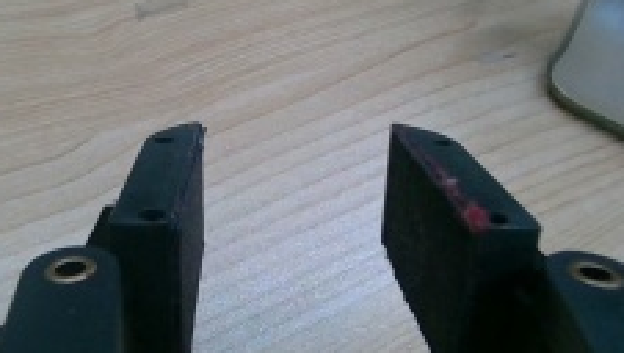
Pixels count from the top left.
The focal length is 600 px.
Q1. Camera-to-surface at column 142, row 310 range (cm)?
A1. By my estimate, the surface at column 142, row 310 is 7.5 centimeters from the camera.

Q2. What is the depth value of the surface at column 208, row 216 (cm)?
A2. The image puts the surface at column 208, row 216 at a depth of 16.1 centimeters.

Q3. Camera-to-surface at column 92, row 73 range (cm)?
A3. The estimated depth of the surface at column 92, row 73 from the camera is 18.8 centimeters.

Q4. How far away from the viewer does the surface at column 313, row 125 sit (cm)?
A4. The scene depth at the surface at column 313, row 125 is 19.0 centimeters.

